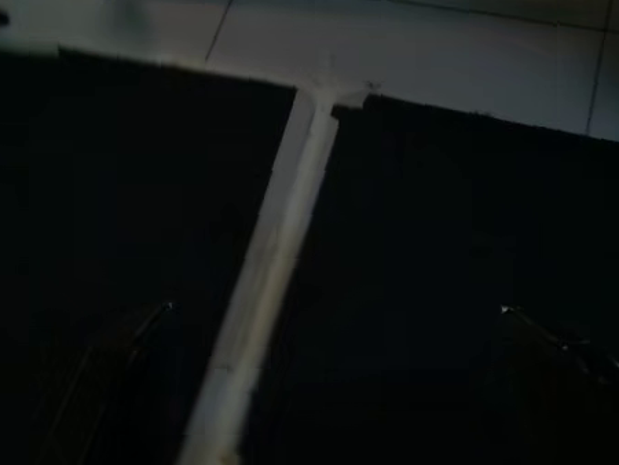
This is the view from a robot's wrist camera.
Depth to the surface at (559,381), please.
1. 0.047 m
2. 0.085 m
2
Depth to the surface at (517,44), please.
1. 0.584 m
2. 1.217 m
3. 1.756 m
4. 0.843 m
4
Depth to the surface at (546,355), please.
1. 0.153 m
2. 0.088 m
2
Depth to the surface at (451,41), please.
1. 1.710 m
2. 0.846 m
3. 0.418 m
2
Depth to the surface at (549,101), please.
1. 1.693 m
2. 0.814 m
2
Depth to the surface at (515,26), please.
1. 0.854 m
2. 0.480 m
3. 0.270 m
1
